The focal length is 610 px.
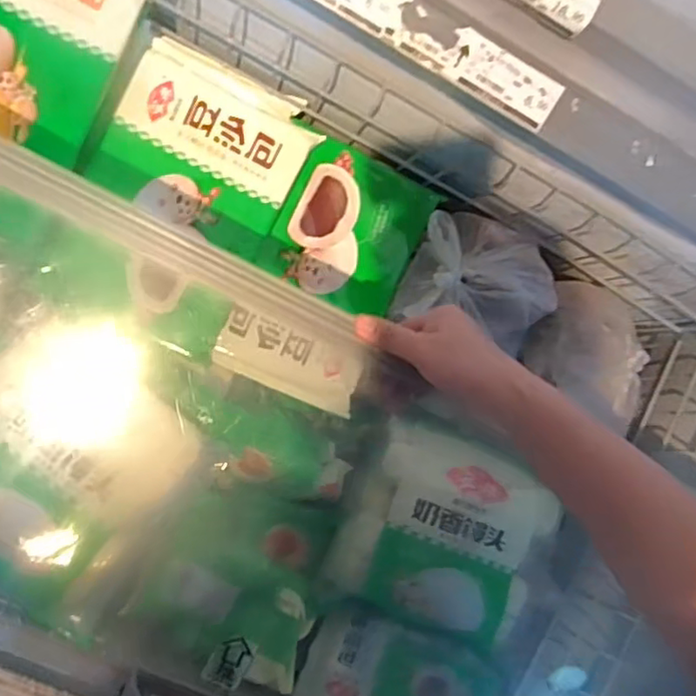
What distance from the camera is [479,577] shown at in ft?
2.502

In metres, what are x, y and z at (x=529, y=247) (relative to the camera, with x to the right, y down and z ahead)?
(0.210, -0.115, 0.799)

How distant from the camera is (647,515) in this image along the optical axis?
414mm

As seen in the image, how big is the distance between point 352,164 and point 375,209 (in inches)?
2.34

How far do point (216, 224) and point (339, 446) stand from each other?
1.144 ft

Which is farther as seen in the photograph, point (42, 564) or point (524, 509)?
point (524, 509)

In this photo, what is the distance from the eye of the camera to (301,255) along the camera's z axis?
74.1 centimetres

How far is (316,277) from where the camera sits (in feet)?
2.436

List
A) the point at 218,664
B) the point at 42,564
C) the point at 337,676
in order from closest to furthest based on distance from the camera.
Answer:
the point at 218,664, the point at 42,564, the point at 337,676

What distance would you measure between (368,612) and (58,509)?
432mm

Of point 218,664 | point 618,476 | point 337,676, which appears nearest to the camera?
point 618,476

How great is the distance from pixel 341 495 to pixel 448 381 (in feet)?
1.238

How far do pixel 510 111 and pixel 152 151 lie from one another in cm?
36.5

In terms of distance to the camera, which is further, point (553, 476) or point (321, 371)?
point (321, 371)

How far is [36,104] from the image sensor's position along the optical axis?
0.582 meters

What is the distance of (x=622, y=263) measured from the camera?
2.808ft

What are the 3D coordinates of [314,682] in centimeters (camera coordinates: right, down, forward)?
(-4.2, 41.2, 71.9)

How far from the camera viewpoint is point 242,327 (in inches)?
28.12

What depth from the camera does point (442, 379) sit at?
1.538ft

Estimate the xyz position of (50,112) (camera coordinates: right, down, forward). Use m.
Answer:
(-0.290, -0.227, 0.584)

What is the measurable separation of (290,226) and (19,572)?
1.584 feet

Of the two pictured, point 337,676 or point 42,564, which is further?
point 337,676

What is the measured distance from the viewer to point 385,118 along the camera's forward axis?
746 mm
